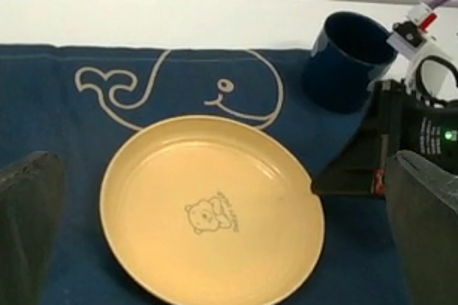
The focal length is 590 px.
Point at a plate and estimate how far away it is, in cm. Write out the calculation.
Pixel: (210, 214)
Edge pixels: (101, 215), (322, 215)
Span in the image = 322 − 101 = 221 px
True span ≈ 20.2 cm
Depth = focal length × true span ÷ span in the image = 590 × 20.2 ÷ 221 = 53.9 cm
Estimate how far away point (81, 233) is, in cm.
48.1
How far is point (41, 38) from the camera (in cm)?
62.5
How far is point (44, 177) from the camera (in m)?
0.14
